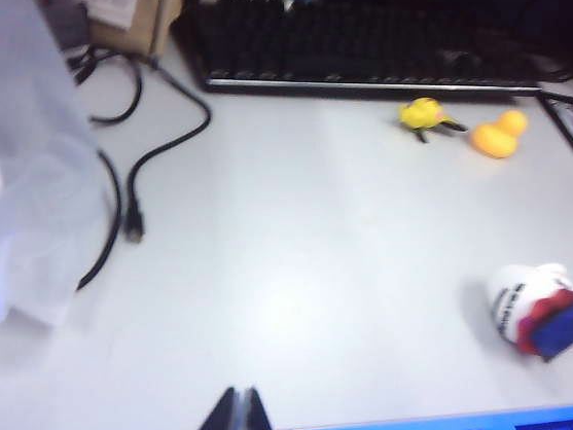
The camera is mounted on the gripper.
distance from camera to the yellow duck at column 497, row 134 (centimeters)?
Approx. 47.0 cm
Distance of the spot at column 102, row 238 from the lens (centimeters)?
Approx. 28.4 cm
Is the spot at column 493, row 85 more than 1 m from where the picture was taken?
No
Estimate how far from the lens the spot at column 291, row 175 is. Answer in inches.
Approx. 14.7 in
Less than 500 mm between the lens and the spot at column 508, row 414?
Yes
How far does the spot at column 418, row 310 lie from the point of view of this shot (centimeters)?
Approx. 31.0 cm
